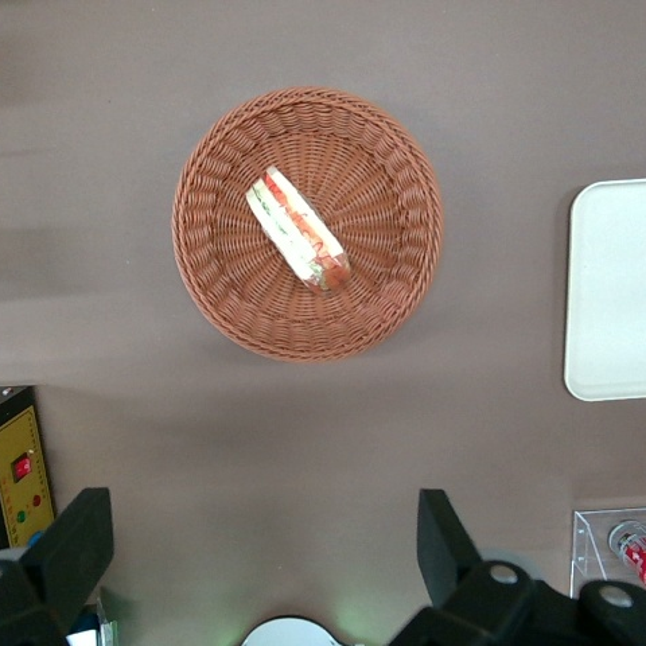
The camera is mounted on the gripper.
Should a centred tool travel away from or towards the left side of the frame to grab the basket located at (211,269)?
towards

As a diptych made by cutting this image in two, which panel omits the part of the basket located at (211,269), right or left?
right

